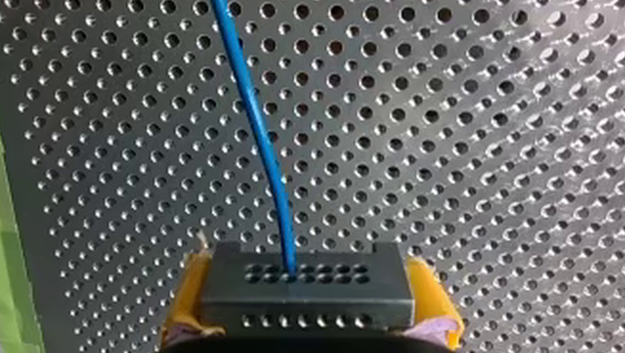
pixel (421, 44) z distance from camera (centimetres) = 33.6
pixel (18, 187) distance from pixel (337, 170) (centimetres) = 23.7
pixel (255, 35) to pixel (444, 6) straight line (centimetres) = 11.0
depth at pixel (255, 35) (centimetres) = 34.5
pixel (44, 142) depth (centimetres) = 39.8
